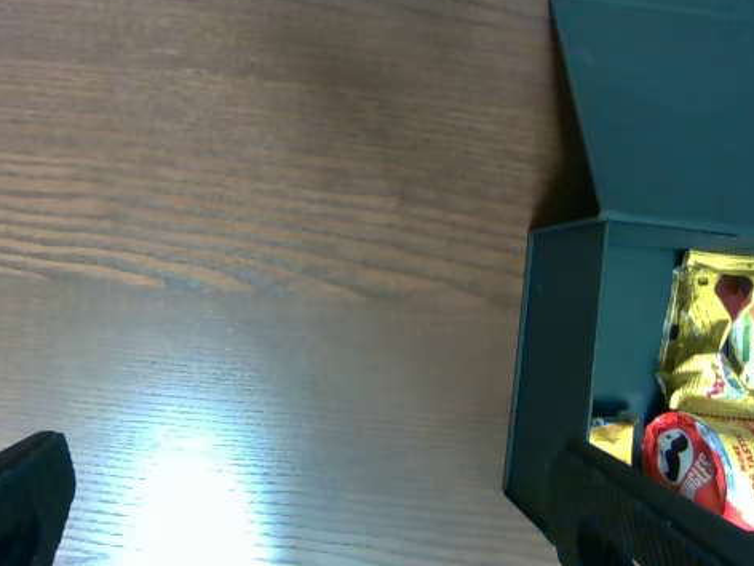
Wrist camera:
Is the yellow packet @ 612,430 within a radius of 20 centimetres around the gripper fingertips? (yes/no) No
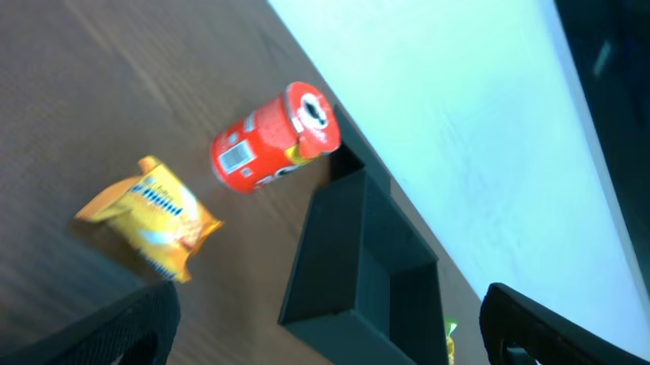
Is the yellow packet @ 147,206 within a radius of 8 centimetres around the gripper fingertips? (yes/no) No
